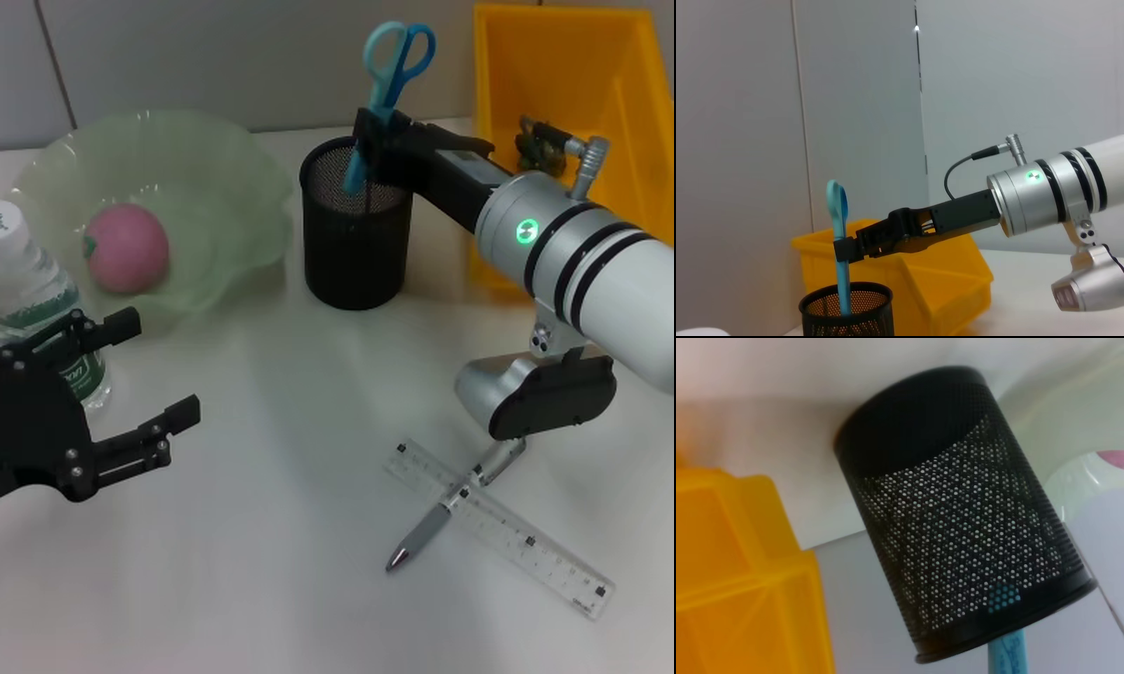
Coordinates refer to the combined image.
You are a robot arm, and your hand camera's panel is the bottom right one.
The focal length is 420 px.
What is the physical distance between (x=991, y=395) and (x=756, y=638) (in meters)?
0.142

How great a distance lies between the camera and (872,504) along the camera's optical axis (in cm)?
17.6

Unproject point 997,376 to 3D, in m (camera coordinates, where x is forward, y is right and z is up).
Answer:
(0.202, 0.044, 0.062)

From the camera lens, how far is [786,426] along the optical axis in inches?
6.56

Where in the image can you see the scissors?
[1008, 656]

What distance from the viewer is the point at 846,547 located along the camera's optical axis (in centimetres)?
37.5

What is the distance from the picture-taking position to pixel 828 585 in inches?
14.22

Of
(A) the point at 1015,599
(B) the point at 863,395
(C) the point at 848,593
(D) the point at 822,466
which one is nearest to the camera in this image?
(A) the point at 1015,599

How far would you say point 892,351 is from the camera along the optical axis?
0.150 m

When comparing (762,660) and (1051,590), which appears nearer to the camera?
(762,660)

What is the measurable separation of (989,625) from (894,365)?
0.326 feet

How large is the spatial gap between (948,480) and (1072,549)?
5.6 centimetres

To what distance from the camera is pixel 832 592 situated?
36.0 cm

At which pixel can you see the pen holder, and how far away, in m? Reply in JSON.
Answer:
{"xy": [963, 513], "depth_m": 0.159}

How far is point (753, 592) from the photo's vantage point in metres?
0.116

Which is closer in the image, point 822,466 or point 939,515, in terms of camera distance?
point 939,515

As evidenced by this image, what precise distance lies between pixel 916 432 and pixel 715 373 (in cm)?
7.4

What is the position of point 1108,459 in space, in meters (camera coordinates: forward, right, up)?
(0.288, 0.137, 0.032)

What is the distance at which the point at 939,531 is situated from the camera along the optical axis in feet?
0.525
